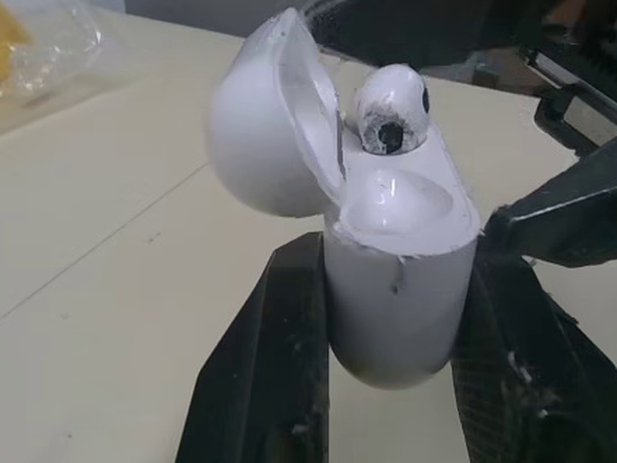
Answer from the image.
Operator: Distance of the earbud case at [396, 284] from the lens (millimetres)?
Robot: Roughly 67 mm from the viewpoint.
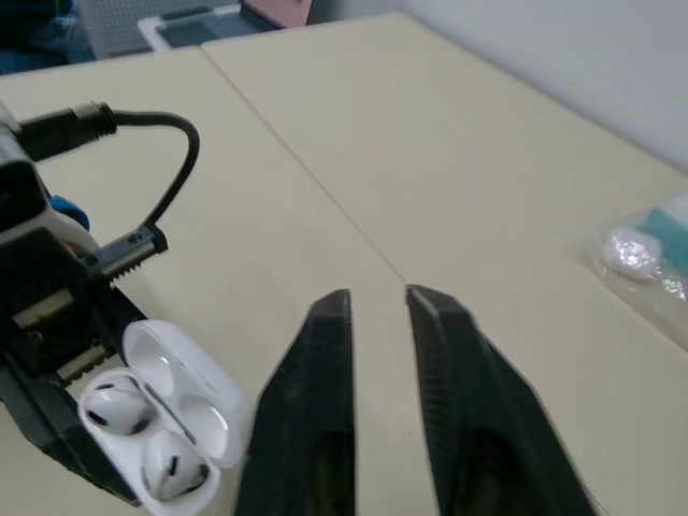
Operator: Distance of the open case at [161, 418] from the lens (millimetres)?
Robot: Roughly 129 mm from the viewpoint.
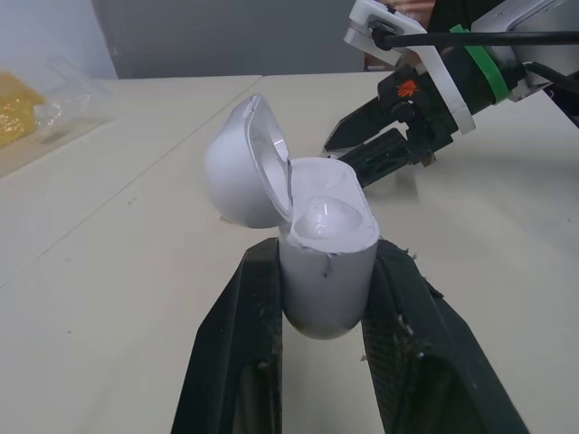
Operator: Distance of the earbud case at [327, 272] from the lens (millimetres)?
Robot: Roughly 69 mm from the viewpoint.
